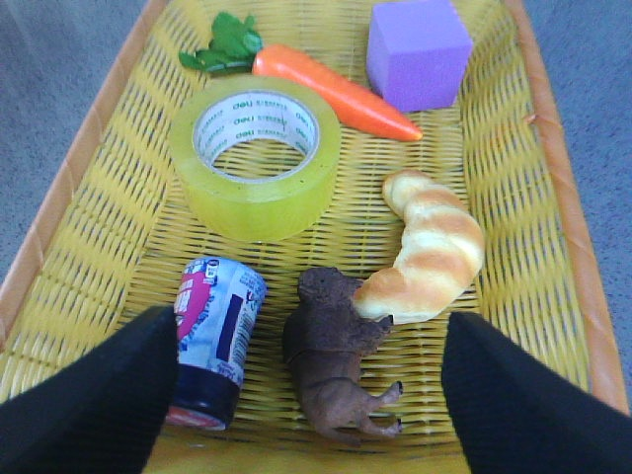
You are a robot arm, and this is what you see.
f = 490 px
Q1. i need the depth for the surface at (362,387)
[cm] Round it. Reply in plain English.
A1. About 27 cm.

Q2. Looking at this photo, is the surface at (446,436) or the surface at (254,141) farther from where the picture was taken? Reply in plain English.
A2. The surface at (254,141) is more distant.

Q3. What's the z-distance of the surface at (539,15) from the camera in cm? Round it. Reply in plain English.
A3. Estimated at 48 cm.

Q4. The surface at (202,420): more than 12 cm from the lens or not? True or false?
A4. true

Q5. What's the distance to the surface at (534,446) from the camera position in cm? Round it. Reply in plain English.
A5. I'd estimate 8 cm.

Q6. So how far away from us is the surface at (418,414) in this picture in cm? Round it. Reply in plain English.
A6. 26 cm or so.

